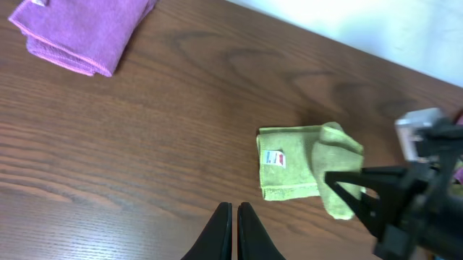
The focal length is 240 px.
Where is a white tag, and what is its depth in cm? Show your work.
Position in the image: (273, 156)
Edges: (263, 156), (285, 159)
Apparent size = √((285 - 263)² + (159 - 156)²) = 22 px
True size ≈ 3.5 cm
Depth = focal length × true size / apparent size = 240 × 3.5 / 22 = 38.2 cm
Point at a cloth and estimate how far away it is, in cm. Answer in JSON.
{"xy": [77, 31], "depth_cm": 28.5}
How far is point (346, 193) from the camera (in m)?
0.267
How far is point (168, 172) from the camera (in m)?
0.331
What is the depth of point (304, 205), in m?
0.380
